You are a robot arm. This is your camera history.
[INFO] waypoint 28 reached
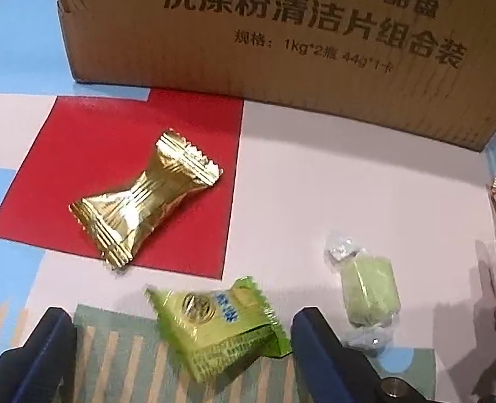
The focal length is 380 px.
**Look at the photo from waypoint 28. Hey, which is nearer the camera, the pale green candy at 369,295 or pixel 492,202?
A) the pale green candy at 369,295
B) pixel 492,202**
A

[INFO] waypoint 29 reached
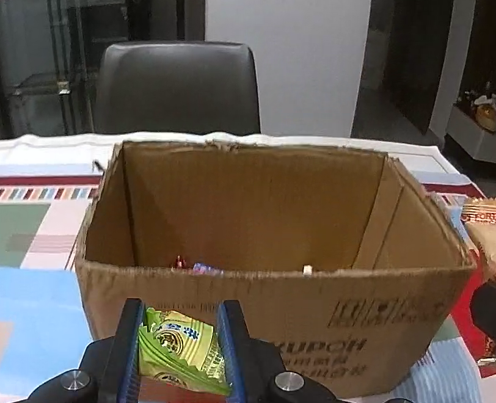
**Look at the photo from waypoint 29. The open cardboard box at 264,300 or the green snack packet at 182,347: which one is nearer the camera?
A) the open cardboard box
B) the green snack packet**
B

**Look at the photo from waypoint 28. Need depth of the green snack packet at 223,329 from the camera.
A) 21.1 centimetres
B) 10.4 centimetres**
B

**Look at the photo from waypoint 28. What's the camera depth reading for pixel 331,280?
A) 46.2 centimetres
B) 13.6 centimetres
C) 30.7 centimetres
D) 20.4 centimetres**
B

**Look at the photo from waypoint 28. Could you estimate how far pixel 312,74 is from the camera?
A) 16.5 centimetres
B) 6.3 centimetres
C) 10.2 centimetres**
A

